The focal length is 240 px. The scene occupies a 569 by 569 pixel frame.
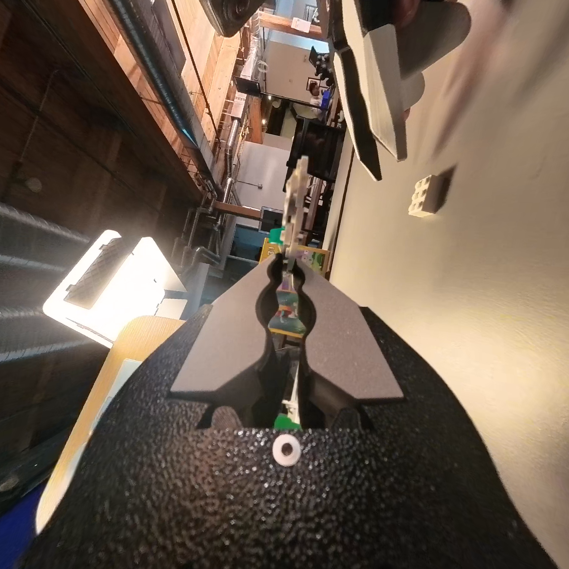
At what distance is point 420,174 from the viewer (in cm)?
19.4

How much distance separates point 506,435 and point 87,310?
0.524m

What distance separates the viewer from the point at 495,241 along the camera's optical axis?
4.30 inches

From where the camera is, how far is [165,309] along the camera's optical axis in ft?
2.320

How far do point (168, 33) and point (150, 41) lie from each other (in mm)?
375

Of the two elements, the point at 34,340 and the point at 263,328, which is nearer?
the point at 263,328

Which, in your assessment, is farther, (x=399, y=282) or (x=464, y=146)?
(x=399, y=282)

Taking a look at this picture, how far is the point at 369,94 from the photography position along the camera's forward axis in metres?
0.137

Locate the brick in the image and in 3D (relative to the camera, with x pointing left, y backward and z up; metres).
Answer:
[426,197], at (-0.095, -0.159, 0.058)

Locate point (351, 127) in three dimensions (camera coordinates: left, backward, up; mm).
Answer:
(-54, -194, 127)

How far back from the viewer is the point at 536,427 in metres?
0.078

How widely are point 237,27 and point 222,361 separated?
0.243m

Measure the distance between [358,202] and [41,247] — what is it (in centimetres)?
272.3

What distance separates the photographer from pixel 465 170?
141 mm

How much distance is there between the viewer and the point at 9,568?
3.006 ft

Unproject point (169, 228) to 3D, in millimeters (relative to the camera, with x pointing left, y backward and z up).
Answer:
(2234, -4645, 1098)

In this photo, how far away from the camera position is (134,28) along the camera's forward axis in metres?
2.236

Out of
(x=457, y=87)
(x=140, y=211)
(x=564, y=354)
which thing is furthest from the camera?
(x=140, y=211)

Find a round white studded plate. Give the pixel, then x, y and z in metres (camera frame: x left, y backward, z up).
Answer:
(295, 197), at (-0.005, -0.107, 0.039)
